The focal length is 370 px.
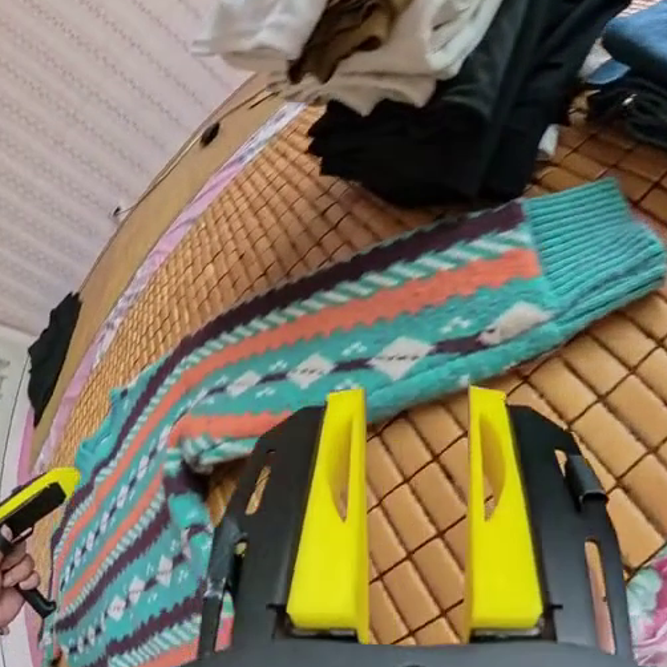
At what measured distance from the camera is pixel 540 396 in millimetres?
174

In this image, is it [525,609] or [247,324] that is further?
[247,324]

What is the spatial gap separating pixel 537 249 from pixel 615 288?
55 millimetres

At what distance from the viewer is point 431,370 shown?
0.698ft

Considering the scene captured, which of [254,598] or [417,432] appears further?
[417,432]

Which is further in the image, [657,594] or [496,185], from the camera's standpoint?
[496,185]

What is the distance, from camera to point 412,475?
205 millimetres

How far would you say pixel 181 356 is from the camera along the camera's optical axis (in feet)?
1.492

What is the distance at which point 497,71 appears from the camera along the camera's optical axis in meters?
0.195

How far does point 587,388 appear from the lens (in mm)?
159

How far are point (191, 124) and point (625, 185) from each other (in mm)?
1716

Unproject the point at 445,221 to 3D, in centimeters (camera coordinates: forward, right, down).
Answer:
(25.6, 7.8, -8.3)

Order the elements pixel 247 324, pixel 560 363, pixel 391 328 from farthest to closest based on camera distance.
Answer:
pixel 247 324, pixel 391 328, pixel 560 363

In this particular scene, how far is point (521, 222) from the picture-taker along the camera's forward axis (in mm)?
212

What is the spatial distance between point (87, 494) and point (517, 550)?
2.320ft

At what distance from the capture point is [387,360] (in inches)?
9.25

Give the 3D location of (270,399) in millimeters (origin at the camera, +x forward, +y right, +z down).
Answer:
(285, -50, 49)

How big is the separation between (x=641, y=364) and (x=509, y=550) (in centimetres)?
15.1

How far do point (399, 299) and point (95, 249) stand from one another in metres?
1.758

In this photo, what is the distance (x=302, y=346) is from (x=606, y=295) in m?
0.219

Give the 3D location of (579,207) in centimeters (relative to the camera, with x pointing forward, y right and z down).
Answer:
(19.5, 15.0, -8.6)

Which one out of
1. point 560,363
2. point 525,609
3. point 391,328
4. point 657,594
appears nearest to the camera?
point 525,609

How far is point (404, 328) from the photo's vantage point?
0.238 meters
